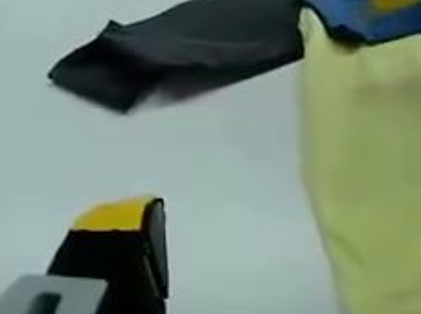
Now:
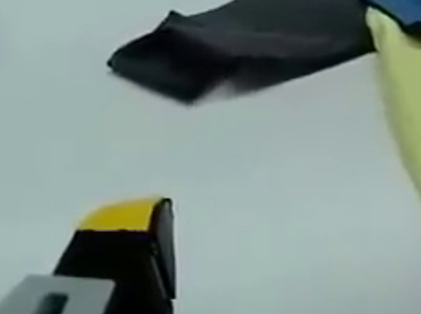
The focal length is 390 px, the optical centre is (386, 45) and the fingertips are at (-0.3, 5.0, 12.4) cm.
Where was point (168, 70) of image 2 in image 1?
[106, 80]
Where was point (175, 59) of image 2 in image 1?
[113, 68]
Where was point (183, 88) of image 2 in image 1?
[118, 98]
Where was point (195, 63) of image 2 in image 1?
[131, 72]
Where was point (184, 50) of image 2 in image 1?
[119, 60]
